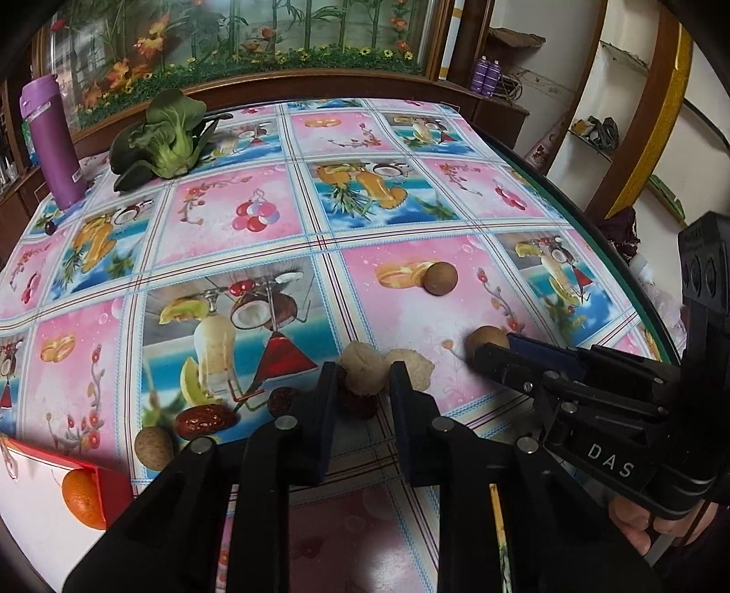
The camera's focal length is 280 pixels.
### i need the depth for the surface at x=220, y=283
Depth: 6.7 inches.

### How far is the surface at x=180, y=288 away from the surface at x=443, y=429?
7.1 inches

### Distance between the surface at x=221, y=293 and the surface at x=220, y=283 please
Looks like 0.4 inches.

### Give the 3D distance separating the surface at x=197, y=116 and the surface at x=189, y=321.
About 9.8 inches, straight-line.

### Camera distance of the surface at x=221, y=293?
Estimated at 6.5 inches.

### What's the range from the camera to the surface at x=180, y=288?
It's roughly 6.4 inches from the lens.

### Depth ordering question: the surface at x=197, y=116 in front of the surface at x=458, y=305 relative to the camera?
no

